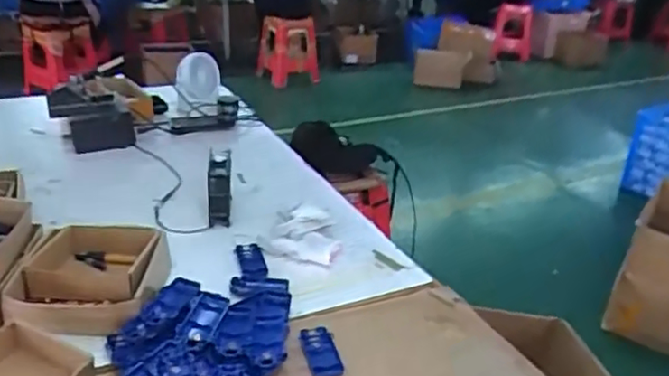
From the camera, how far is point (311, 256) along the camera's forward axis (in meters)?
1.092

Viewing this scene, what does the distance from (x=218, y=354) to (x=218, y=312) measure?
0.078 metres

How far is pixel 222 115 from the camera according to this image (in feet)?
5.475

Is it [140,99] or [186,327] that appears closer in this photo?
[186,327]

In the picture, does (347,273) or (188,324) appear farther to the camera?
(347,273)

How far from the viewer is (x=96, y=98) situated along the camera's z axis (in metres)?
1.335

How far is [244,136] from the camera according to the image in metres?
1.618

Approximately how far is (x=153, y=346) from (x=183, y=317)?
5.7 cm

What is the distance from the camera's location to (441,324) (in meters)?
0.958

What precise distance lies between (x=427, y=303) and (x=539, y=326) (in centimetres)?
33.7

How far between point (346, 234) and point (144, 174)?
1.491 feet

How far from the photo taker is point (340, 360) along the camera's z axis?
85.9 cm

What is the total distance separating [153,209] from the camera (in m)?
1.216

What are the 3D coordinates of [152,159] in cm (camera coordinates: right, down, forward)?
(-40.7, -6.3, 137.8)

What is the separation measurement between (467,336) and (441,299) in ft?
0.290

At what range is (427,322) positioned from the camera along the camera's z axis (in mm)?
959

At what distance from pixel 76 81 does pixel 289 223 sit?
0.552 m

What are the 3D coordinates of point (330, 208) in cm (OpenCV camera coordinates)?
(-0.7, 3.8, 115.5)

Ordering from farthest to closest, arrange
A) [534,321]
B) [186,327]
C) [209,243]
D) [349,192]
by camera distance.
[349,192], [534,321], [209,243], [186,327]

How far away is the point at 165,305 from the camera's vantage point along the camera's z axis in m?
0.873

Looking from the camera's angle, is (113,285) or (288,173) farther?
(288,173)

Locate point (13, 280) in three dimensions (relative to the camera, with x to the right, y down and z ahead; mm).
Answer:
(-448, 129, 861)

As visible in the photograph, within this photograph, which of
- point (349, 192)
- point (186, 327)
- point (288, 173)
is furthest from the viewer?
point (349, 192)
